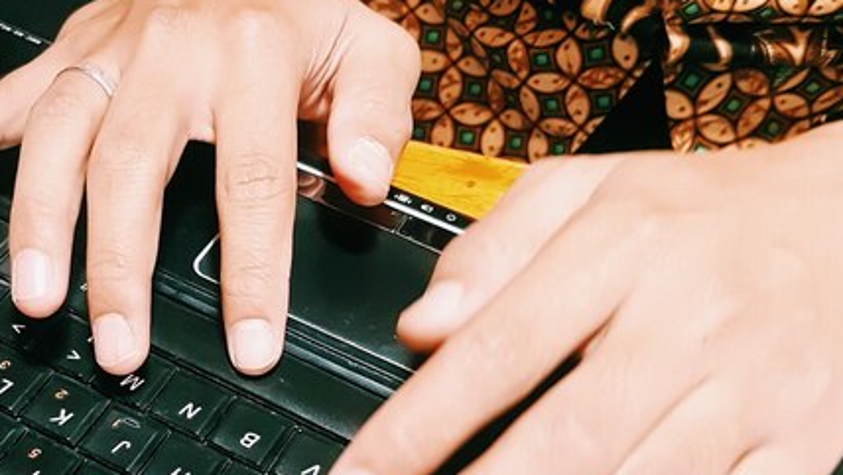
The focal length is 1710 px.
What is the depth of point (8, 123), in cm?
41.3
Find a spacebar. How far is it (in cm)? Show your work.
Location: (270, 387)
Endpoints: (152, 320), (365, 418)
Size in pixels = sqrt((365 - 152)^2 + (418 - 320)^2) = 234 px
Real size ≈ 5.0 cm
Depth = focal length * real size / size in pixels = 1710 * 5.0 / 234 = 36.5 cm
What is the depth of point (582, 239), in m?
0.357
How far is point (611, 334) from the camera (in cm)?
34.9
